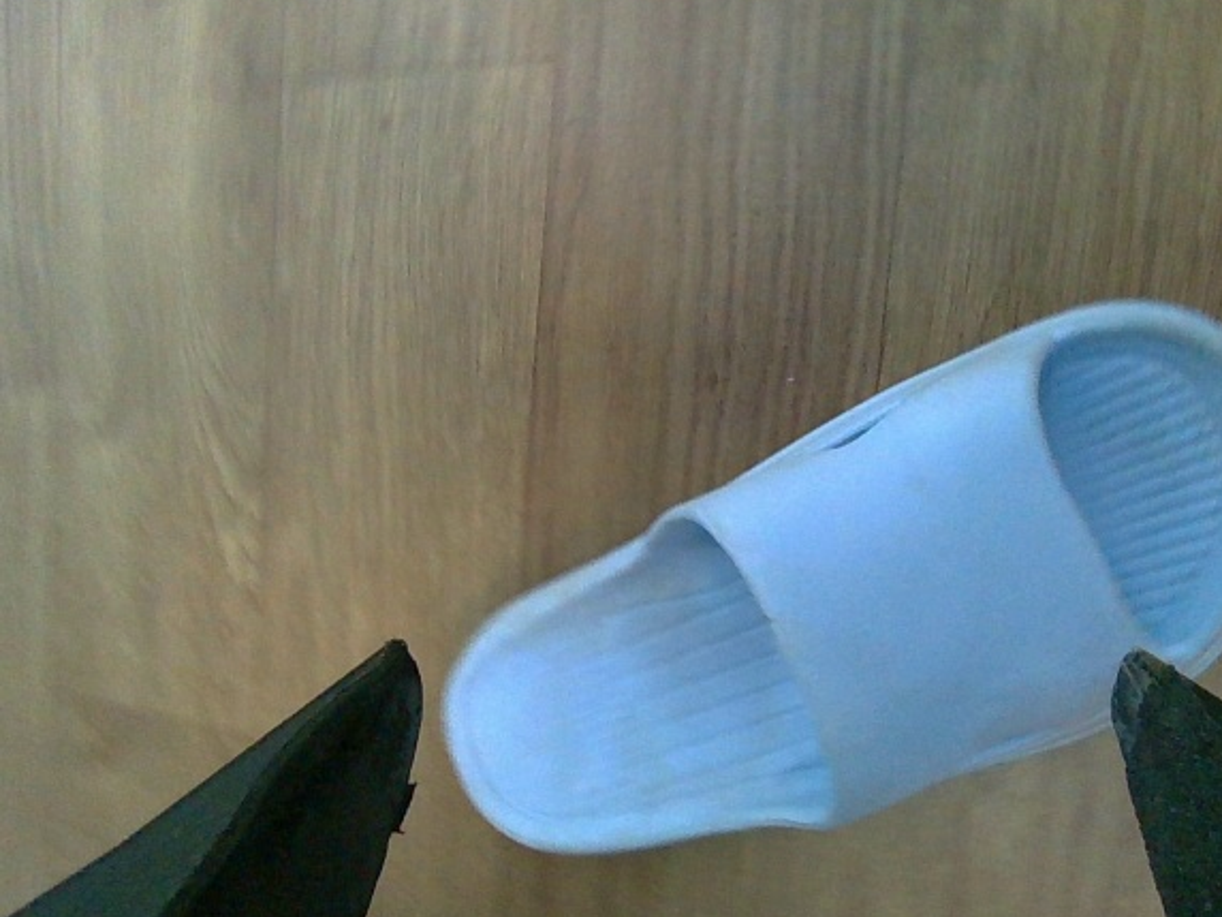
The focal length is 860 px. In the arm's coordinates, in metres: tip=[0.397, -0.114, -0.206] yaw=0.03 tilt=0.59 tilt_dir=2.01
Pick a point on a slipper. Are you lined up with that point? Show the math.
Slipper: at (909, 603)
Spot straight below the gripper: (818, 603)
Offset right in the picture ≈ 0.018 m
Offset up in the picture ≈ -0.001 m
Picture right, in the arm's axes = (cos(yaw), sin(yaw)) = (cos(0.03), sin(0.03)) = (1.000, 0.030)
Picture up, in the arm's axes = (-sin(yaw), cos(yaw)) = (-0.030, 1.000)
Move = offset right × picture right + offset up × picture up = 0.018 × (1.000, 0.030) + (-0.001) × (-0.030, 1.000) = (0.018, 0.000) m
New position = tip + move = (0.397, -0.114) + (0.018, 0.000) = (0.415, -0.114) m
Distance to move = √(0.018² + 0.000²) = 0.018 m
Lined up (within 0.02 m)? 0.018 < 0.02, so yes
